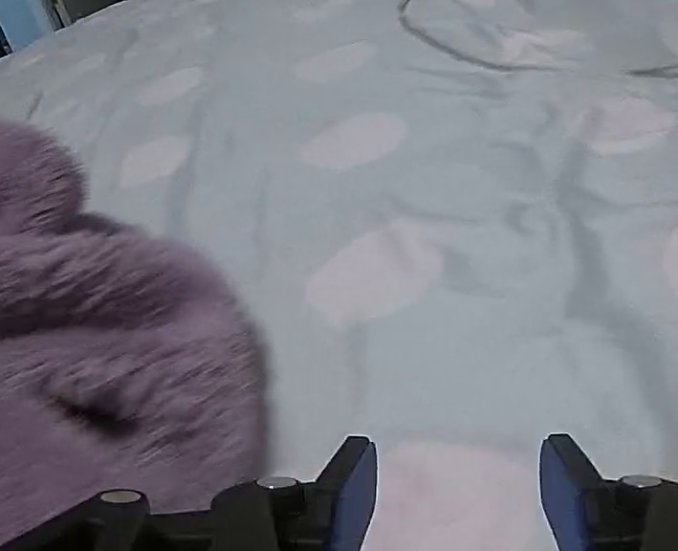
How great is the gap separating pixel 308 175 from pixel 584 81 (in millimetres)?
200

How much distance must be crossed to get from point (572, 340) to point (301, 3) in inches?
24.32

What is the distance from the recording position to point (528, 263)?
0.34 m

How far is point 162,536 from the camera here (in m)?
0.10

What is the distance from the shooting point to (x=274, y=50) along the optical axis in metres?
0.69

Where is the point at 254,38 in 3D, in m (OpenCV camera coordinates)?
(-0.096, -0.251, 0.737)

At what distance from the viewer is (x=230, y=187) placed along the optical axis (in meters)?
0.49

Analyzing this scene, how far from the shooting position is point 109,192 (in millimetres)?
560

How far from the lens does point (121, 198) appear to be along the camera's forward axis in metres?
0.54

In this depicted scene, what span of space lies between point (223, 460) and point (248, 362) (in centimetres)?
5.1

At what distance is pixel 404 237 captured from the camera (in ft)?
1.26

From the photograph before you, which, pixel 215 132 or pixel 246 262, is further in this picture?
pixel 215 132

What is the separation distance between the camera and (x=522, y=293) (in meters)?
0.32

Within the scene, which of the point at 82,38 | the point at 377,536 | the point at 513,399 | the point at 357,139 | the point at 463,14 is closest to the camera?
the point at 377,536

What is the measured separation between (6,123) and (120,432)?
21.6 centimetres

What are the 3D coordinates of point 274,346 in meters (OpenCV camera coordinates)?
(-0.032, 0.035, 0.350)

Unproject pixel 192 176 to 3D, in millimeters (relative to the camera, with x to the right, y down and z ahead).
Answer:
(-111, -73, 526)

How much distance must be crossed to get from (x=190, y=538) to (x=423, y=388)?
20.9cm

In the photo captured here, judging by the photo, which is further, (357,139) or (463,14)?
(463,14)

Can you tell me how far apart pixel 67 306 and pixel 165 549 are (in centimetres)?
23.5

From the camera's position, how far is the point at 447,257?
14.16 inches

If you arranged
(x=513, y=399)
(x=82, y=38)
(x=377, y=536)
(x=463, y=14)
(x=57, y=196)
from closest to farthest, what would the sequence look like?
(x=377, y=536) → (x=513, y=399) → (x=57, y=196) → (x=463, y=14) → (x=82, y=38)

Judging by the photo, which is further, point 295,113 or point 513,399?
point 295,113
